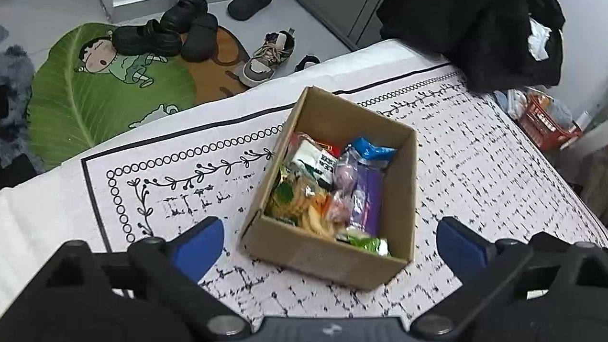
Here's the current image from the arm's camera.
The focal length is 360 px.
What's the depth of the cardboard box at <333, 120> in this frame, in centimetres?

46.1 centimetres.

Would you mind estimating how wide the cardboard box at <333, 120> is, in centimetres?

15.7 centimetres.

